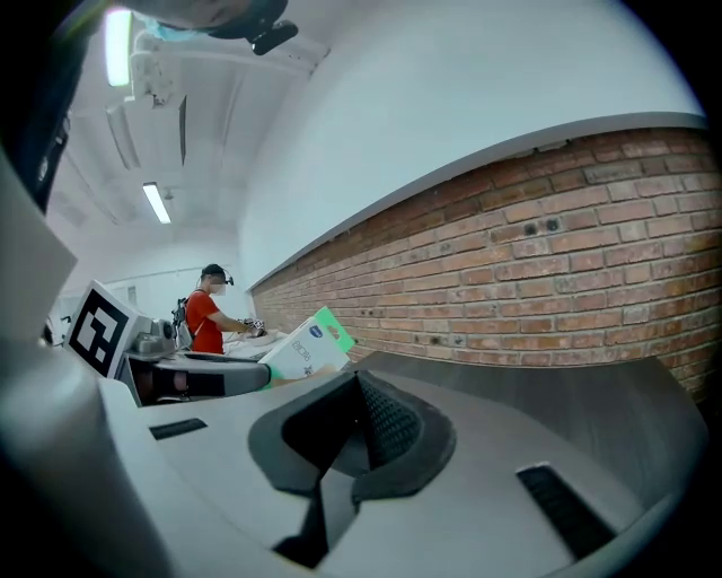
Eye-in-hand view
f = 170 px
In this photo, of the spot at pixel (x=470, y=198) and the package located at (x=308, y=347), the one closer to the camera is the package located at (x=308, y=347).
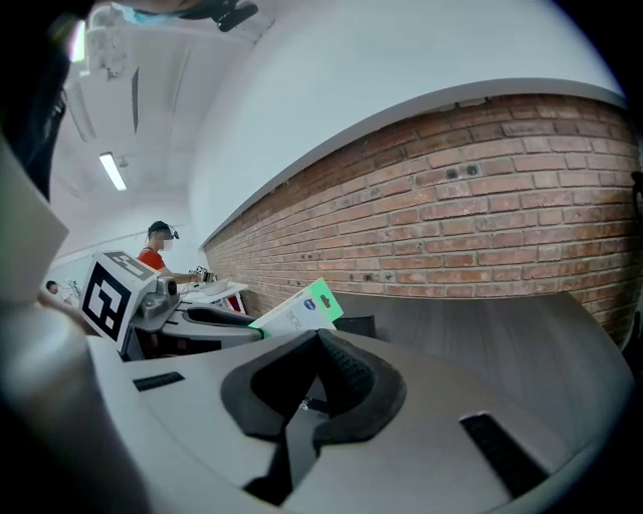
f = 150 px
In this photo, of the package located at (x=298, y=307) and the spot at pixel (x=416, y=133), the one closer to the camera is the package located at (x=298, y=307).
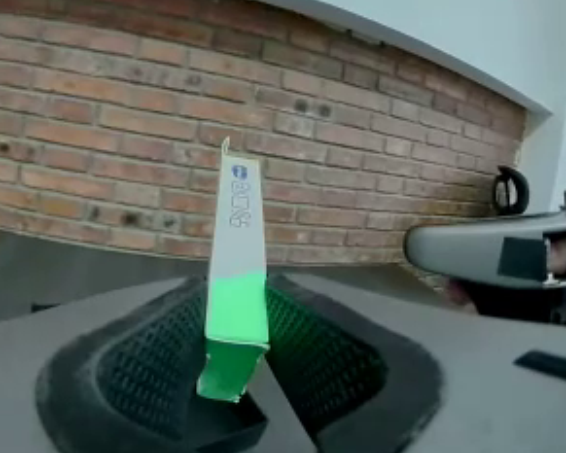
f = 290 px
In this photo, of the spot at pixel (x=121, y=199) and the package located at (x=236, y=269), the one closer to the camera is the package located at (x=236, y=269).
